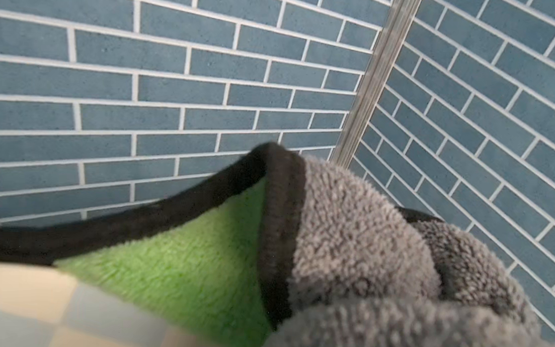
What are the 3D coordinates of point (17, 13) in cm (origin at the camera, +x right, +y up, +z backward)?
(-24.2, 14.2, -40.4)

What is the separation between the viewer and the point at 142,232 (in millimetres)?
90

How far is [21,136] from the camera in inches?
18.51

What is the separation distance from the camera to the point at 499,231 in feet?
1.63

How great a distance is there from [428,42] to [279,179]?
24.40 inches

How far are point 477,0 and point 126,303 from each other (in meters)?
0.62

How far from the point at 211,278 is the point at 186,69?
466mm

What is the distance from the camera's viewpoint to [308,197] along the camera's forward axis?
2.91 inches

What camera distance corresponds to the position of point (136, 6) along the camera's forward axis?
443mm

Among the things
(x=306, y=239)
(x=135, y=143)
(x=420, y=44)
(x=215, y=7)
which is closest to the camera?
(x=306, y=239)

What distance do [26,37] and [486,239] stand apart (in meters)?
0.65

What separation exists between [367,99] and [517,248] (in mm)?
386

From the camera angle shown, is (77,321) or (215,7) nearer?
(77,321)

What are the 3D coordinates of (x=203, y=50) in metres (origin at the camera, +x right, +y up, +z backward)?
(-0.093, 0.153, -0.508)

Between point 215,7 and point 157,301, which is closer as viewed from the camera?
point 157,301

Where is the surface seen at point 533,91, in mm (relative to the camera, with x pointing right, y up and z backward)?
(379, 115, -449)

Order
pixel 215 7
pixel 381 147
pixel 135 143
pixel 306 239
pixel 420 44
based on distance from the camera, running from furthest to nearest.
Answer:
pixel 381 147
pixel 420 44
pixel 135 143
pixel 215 7
pixel 306 239

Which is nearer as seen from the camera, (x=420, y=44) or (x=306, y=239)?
(x=306, y=239)

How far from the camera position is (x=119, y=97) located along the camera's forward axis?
1.622 feet

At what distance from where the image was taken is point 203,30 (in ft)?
1.61

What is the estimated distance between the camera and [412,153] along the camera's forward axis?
2.069 ft

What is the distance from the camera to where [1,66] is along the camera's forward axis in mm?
424

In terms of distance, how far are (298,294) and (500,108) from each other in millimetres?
562
